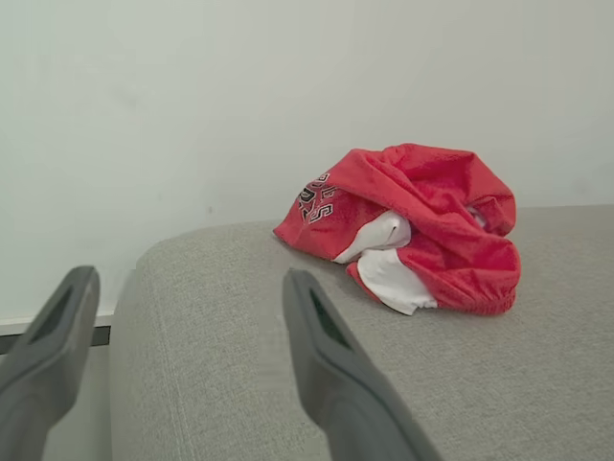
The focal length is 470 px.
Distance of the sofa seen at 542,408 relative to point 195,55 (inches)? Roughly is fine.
23
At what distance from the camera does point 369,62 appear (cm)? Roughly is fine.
76
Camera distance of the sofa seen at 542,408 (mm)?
302
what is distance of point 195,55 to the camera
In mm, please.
647
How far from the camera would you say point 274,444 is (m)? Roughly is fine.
0.27
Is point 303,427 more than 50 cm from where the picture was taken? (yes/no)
No.
